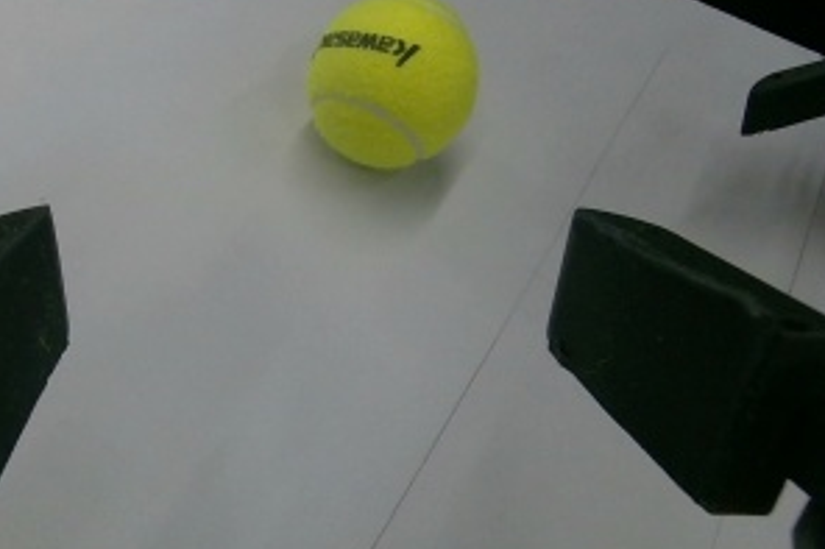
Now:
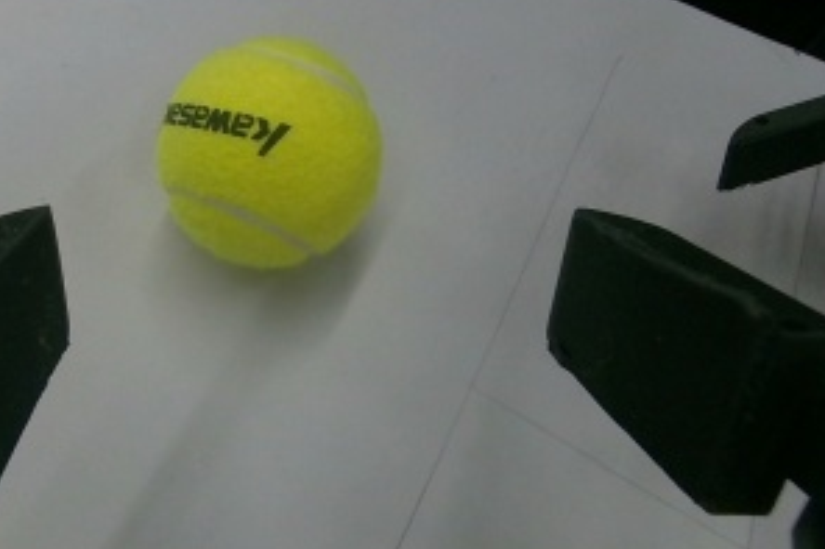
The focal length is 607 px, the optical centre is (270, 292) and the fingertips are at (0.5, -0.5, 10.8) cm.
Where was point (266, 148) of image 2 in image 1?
[402, 61]
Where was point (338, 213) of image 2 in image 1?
[447, 117]
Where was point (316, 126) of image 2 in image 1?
[438, 49]
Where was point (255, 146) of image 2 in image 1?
[394, 59]
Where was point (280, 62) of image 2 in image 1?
[413, 4]
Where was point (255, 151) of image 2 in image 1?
[393, 63]
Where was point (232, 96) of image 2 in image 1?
[379, 24]
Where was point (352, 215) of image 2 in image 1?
[455, 125]
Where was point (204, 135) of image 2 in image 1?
[356, 51]
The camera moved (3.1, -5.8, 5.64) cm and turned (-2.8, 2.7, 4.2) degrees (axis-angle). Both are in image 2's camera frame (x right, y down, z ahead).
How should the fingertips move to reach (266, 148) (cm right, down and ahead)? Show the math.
In image 1: (402, 61)
Lens distortion: small
Without the rotation = (402, 61) rotated by (2.8, -2.7, -4.2) degrees = (356, 20)
Disparity in y = 20 - 148 = -128 px
Pixels from centre = 20 - 292 = -272 px
Depth = (focal length * move down - pixels from centre * move ahead) / disparity = (607 * (-5.8) - (-272) * 5.64) / (-128) = (-3520.6 - (-1534.08)) / (-128) = -1986.52 / (-128) = 15.5 cm
Right of the camera = (x - centre x) * depth / focal length = (266 - 270) * 15.5 / 607 = -0.1 cm
Down from the camera = (y - centre y) * depth / focal length = (148 - 292) * 15.5 / 607 = -3.7 cm
From the fingertips = (right, down, depth) - fingertips = (-0.1, -3.7, 15.5) - (0.5, -0.5, 10.8) = (-0.6, -3.2, 4.7) cm
Between the fingers? no
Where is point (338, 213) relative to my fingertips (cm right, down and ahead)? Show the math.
In image 1: (447, 117)
Lens distortion: small
Without the rotation = (447, 117) rotated by (2.8, -2.7, -4.2) degrees = (405, 75)
Disparity in y = 75 - 213 = -138 px
Pixels from centre = 75 - 292 = -217 px
Depth = (focal length * move down - pixels from centre * move ahead) / disparity = (607 * (-5.8) - (-217) * 5.64) / (-138) = (-3520.6 - (-1223.88)) / (-138) = -2296.72 / (-138) = 16.6 cm
Right of the camera = (x - centre x) * depth / focal length = (338 - 270) * 16.6 / 607 = 1.9 cm
Down from the camera = (y - centre y) * depth / focal length = (213 - 292) * 16.6 / 607 = -2.2 cm
From the fingertips = (right, down, depth) - fingertips = (1.9, -2.2, 16.6) - (0.5, -0.5, 10.8) = (1.4, -1.7, 5.8) cm
Between the fingers? no
